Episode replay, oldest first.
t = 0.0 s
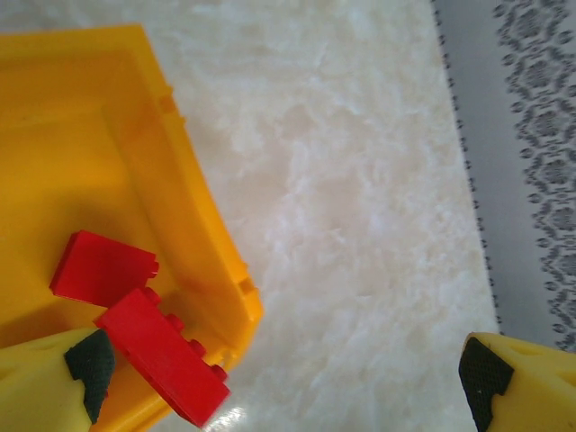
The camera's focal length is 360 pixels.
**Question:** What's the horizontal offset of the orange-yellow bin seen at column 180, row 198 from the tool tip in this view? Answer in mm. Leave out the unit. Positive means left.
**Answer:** 49

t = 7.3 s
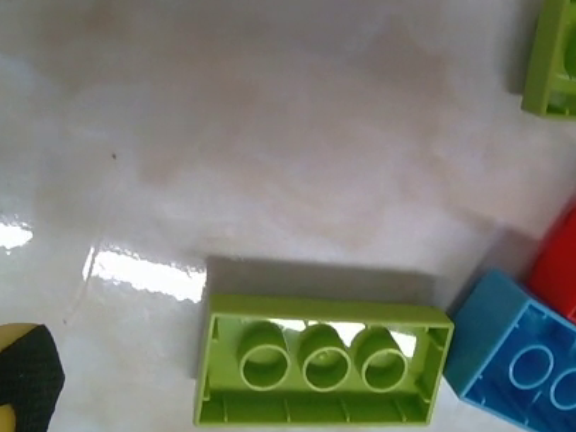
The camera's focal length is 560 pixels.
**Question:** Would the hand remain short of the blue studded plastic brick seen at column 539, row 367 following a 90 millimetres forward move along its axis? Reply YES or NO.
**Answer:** NO

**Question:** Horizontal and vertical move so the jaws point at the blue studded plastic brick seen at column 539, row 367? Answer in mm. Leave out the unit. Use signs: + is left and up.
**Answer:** -56, -45

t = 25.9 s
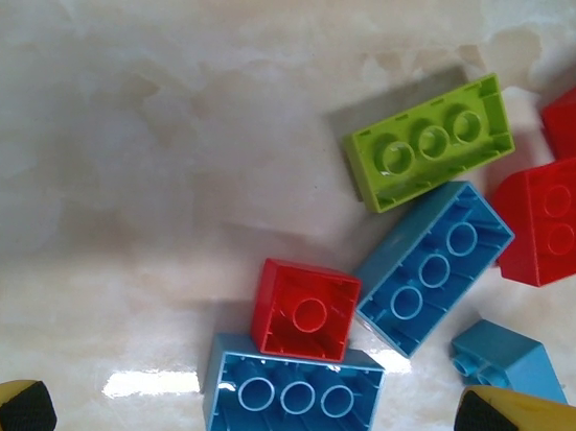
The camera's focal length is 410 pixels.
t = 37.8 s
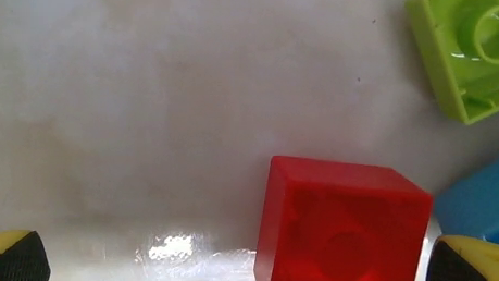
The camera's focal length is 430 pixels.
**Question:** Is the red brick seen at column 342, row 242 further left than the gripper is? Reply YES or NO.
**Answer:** NO

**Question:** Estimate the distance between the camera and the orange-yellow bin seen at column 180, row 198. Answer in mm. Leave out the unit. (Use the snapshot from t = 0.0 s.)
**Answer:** 166

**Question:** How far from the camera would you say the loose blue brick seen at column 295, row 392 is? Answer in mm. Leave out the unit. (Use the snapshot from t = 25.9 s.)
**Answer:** 156

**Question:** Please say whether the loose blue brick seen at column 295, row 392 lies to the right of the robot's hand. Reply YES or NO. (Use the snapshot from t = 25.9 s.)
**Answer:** YES

